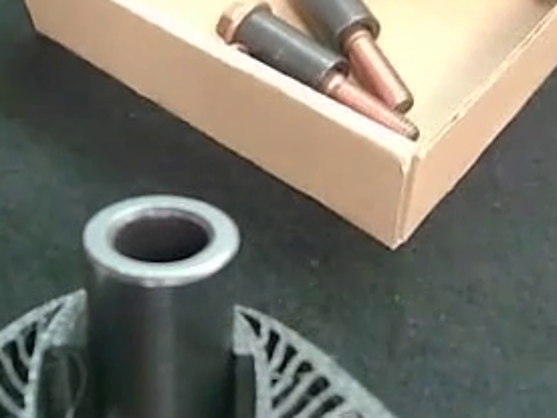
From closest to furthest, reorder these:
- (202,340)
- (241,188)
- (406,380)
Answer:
(202,340)
(406,380)
(241,188)

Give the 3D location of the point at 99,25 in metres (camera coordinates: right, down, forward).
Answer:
(-0.056, -0.057, 0.280)

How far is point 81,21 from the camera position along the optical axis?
286 millimetres

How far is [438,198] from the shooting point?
268mm

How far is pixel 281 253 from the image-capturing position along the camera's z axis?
0.26 metres

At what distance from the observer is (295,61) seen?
0.936ft

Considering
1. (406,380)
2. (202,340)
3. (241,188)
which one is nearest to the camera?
(202,340)

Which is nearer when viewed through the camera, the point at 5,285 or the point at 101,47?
the point at 5,285

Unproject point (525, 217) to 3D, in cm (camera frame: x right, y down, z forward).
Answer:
(7.1, 0.2, 27.0)

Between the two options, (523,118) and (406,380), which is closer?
(406,380)

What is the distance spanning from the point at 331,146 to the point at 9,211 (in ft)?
0.33

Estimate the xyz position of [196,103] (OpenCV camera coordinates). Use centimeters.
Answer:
(-2.5, -3.2, 27.4)

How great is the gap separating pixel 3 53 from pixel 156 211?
8.29 inches

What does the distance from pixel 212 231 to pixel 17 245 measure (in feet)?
0.52

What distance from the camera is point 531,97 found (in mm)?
298

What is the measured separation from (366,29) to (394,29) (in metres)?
0.02

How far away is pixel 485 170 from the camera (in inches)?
11.00

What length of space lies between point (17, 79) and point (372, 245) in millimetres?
132

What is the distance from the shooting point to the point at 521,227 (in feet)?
0.88

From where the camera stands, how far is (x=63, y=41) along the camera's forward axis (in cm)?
30.6

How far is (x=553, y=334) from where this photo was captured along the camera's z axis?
24.7cm

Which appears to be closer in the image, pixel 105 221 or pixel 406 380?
pixel 105 221

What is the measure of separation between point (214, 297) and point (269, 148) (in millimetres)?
153
